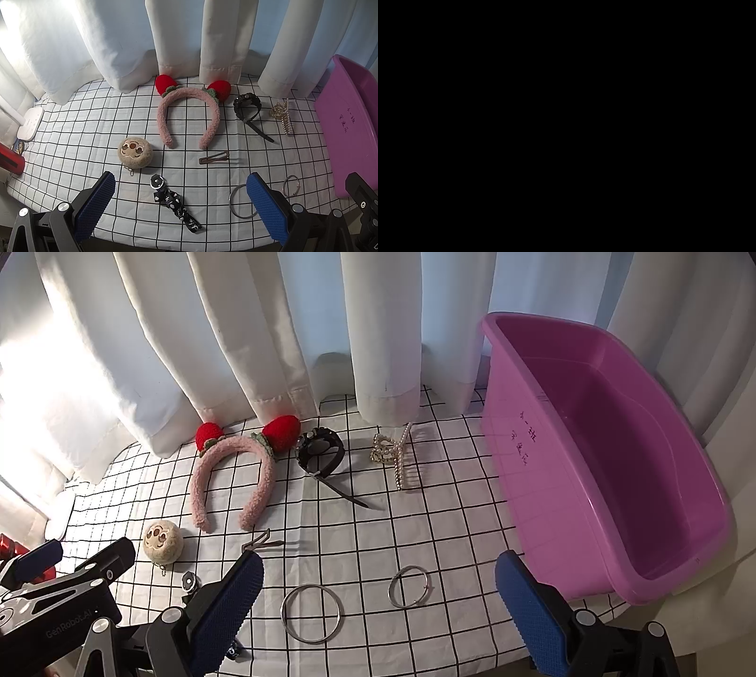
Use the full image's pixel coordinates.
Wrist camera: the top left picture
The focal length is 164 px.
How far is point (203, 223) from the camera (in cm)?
27.5
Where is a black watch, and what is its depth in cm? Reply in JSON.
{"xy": [248, 109], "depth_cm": 39.5}
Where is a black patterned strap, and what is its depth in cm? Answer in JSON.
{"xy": [175, 202], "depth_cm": 28.5}
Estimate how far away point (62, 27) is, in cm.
28.6
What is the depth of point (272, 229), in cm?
6.5
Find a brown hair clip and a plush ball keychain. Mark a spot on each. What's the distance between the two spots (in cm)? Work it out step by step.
Brown hair clip: pixel (214, 157), depth ~ 33.9 cm
Plush ball keychain: pixel (135, 152), depth ~ 31.6 cm
Offset across the image ~ 16.4 cm
Depth offset = 33.9 - 31.6 = 2.3 cm
Straight-line distance = sqrt(offset across the image**2 + depth offset**2) = sqrt(16.4**2 + 2.3**2) = 16.6 cm
